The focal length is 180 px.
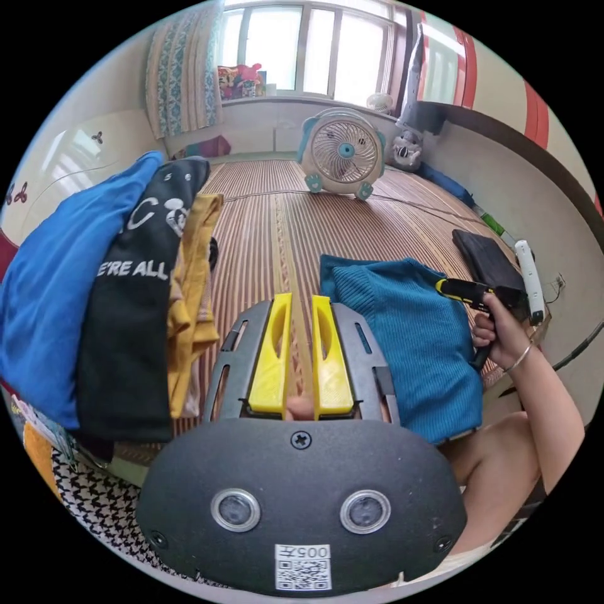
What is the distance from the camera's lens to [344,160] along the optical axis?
0.509m

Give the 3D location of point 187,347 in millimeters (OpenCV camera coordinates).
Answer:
(-129, 46, 169)

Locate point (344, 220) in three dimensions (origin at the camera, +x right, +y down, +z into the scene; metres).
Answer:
(0.124, -0.259, 0.497)

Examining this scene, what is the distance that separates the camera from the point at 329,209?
53.4cm

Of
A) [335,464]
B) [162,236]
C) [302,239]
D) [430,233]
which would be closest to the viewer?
[335,464]

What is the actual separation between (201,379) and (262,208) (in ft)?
1.657

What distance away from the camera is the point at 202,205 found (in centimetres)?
22.9

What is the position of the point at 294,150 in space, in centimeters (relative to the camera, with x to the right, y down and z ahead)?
(-8.0, -136.8, 121.2)

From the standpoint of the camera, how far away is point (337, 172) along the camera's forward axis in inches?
21.38

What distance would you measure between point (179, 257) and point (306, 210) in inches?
17.17

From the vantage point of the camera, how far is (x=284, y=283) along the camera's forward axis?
34.0cm

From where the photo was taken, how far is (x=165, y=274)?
0.126m

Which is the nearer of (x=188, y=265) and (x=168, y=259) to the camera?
(x=168, y=259)

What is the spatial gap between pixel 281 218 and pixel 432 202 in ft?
3.028

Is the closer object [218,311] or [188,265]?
[188,265]

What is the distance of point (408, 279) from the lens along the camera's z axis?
0.344 m

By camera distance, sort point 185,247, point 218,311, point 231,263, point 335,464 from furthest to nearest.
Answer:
1. point 231,263
2. point 218,311
3. point 185,247
4. point 335,464

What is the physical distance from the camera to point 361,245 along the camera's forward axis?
1.419ft

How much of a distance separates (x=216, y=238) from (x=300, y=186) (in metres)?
0.449

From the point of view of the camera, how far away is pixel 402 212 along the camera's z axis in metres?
0.593

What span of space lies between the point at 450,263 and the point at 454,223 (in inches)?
17.66

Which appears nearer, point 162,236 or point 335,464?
point 335,464

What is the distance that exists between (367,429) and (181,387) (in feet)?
0.596
